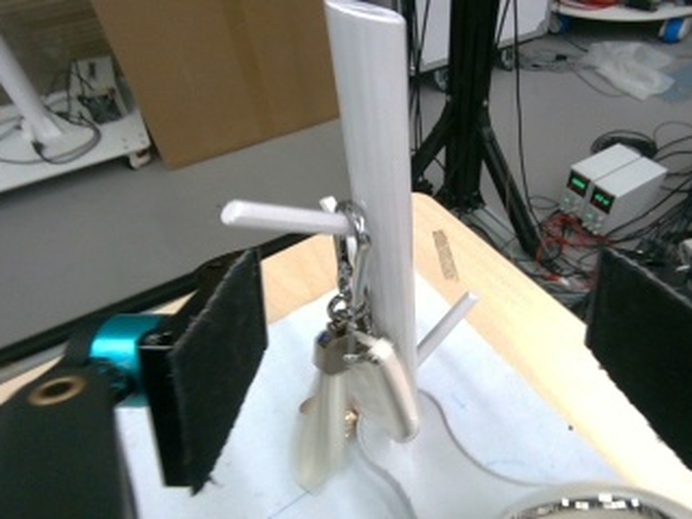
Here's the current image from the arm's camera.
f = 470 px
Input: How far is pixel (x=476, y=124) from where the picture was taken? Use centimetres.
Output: 119.2 centimetres
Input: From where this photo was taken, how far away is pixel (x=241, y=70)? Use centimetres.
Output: 157.2 centimetres
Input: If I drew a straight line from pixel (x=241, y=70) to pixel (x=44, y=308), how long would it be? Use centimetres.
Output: 92.3 centimetres
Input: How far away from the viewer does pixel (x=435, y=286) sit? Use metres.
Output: 0.414 metres
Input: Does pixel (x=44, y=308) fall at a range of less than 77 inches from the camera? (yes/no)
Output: Yes
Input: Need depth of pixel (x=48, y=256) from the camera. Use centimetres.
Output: 144.5 centimetres
